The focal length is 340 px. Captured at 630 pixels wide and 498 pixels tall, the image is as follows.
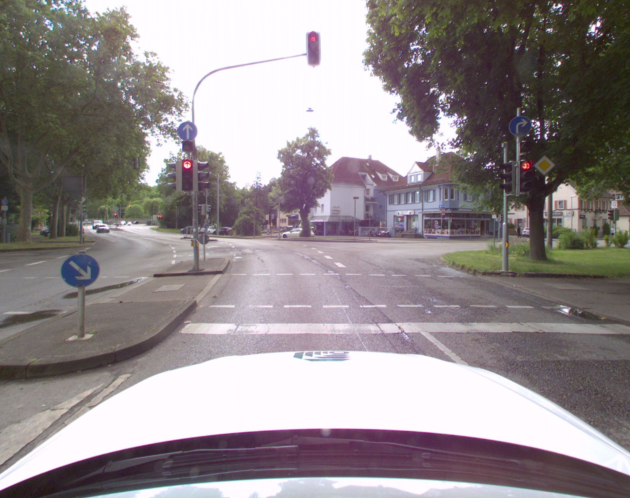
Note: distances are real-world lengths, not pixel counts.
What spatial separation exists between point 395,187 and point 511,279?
43.6 metres

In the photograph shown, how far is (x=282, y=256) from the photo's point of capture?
16241 mm

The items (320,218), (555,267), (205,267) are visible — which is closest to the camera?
(205,267)

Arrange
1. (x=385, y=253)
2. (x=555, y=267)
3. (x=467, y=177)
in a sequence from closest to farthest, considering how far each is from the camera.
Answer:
(x=555, y=267) < (x=467, y=177) < (x=385, y=253)

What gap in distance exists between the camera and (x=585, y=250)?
23049 mm

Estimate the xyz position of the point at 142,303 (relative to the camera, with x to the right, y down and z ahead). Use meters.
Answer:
(-3.03, 0.92, 6.11)

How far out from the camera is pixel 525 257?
15.1 m

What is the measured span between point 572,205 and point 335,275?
55035mm

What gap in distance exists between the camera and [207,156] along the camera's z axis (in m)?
70.2

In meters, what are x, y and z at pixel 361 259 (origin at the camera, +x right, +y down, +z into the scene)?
(2.05, 0.43, 14.90)

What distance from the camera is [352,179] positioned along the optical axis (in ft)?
191

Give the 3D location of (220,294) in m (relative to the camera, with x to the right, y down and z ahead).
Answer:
(-2.02, 0.94, 7.37)

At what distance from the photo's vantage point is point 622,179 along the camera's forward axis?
2377cm

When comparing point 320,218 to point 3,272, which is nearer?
point 3,272

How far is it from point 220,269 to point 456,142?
486 inches

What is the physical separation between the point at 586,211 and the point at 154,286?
59.1m

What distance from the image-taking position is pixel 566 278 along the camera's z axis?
10125 millimetres

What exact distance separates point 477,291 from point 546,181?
11.1 metres

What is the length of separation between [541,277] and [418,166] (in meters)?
40.3

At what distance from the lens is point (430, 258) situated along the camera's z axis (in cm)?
1655

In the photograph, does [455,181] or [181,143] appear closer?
[181,143]

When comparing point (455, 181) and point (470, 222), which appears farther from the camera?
point (470, 222)

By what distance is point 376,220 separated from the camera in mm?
60494
